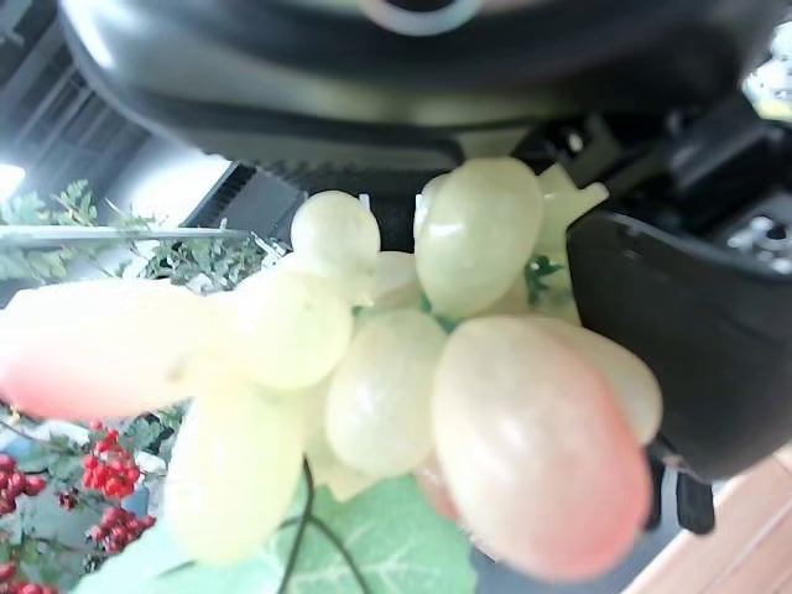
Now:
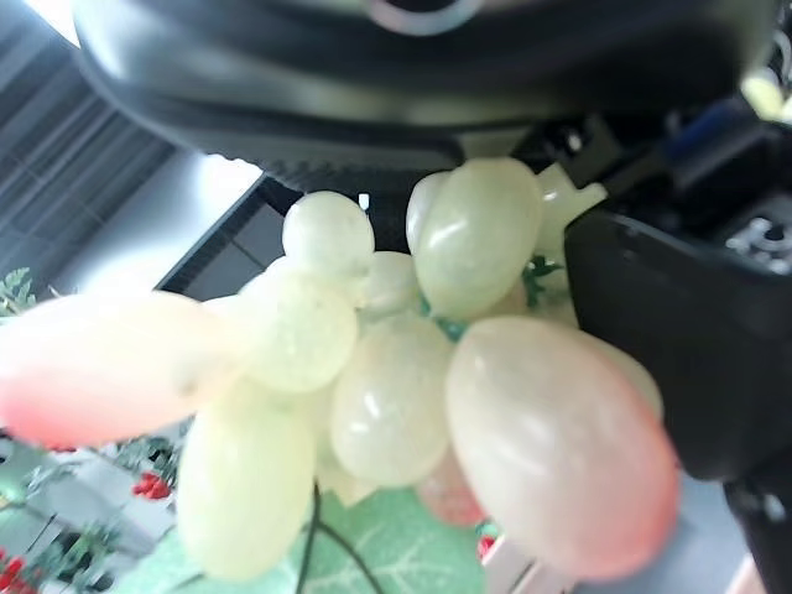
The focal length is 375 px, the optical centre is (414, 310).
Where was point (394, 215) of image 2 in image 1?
hidden
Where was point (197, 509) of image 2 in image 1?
moved
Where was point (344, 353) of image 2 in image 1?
moved
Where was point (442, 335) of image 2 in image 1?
moved
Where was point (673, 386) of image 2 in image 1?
on the gripper
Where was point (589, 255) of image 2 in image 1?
on the gripper
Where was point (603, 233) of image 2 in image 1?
on the gripper
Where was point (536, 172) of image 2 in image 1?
on the gripper
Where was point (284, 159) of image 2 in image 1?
on the gripper
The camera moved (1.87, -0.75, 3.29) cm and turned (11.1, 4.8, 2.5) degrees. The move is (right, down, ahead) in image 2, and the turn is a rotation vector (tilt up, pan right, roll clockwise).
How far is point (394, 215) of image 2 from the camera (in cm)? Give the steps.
Same point in image 1: hidden, so can't triangulate
Depth by eye: about 12.0 cm
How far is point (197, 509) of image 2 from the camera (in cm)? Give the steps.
Same point in image 1: it moved, so can't triangulate
Depth by eye: about 6.6 cm
